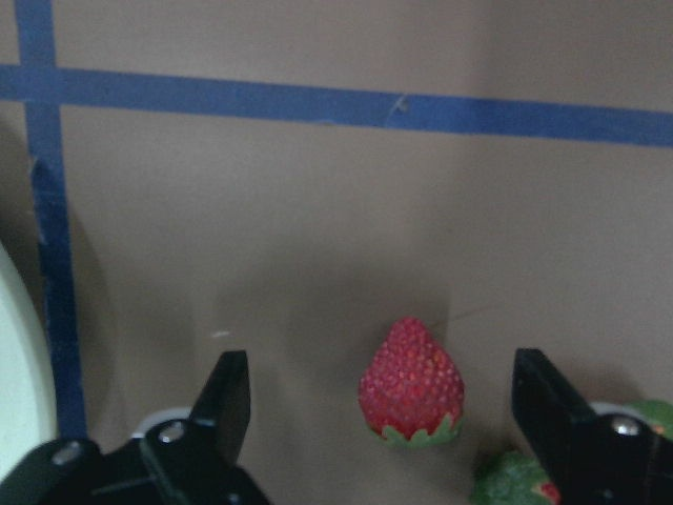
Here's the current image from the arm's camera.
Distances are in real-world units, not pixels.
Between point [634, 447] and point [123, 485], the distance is 10 cm.
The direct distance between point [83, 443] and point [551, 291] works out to 13 cm.
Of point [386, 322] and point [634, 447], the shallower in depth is point [634, 447].
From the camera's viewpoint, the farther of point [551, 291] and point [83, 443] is point [551, 291].
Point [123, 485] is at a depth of 10 cm.
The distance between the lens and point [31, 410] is 14 cm.
